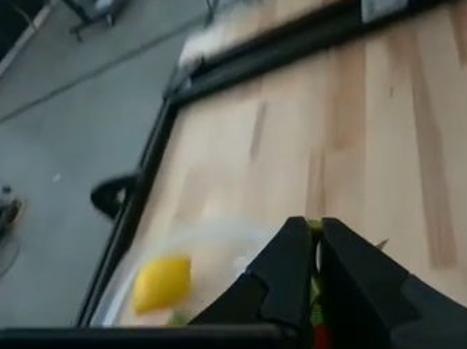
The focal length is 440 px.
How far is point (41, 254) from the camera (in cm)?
224.7
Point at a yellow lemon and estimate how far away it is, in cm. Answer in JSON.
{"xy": [160, 284], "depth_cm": 36.5}
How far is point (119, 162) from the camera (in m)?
2.370
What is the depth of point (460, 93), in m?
0.362
